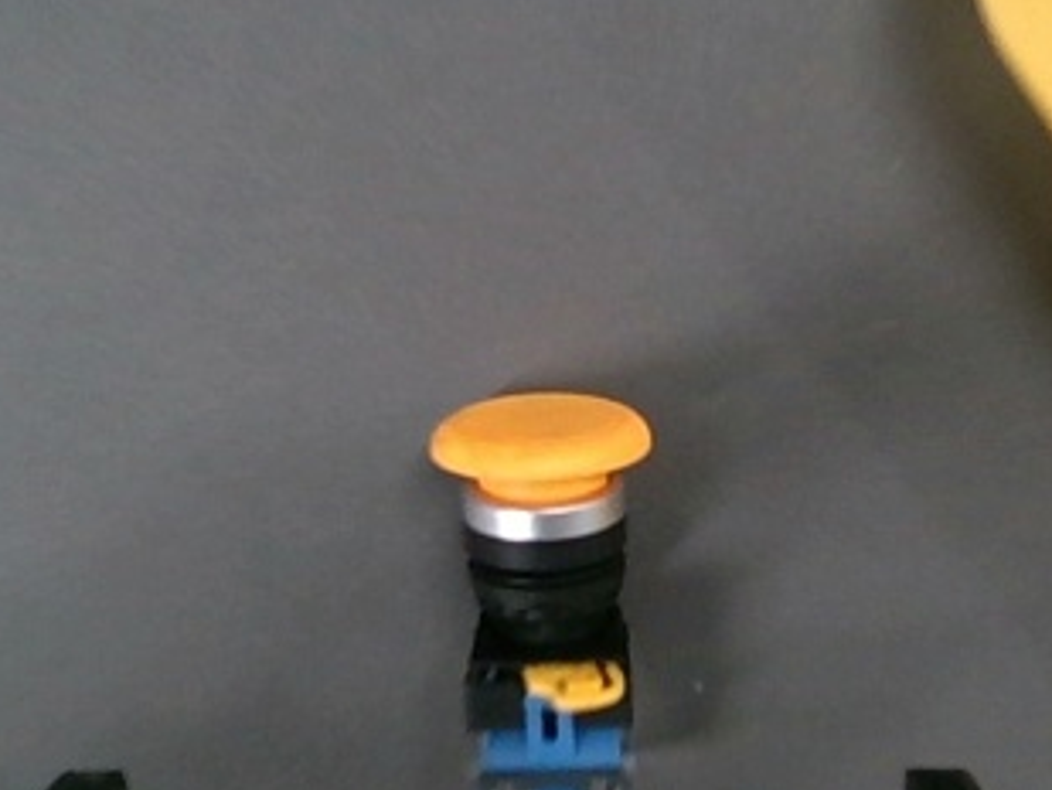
true length of the yellow-orange-capped button at (x=526, y=447) (millimeters) = 38
the yellow-orange-capped button at (x=526, y=447) depth estimate (millimeters) = 225
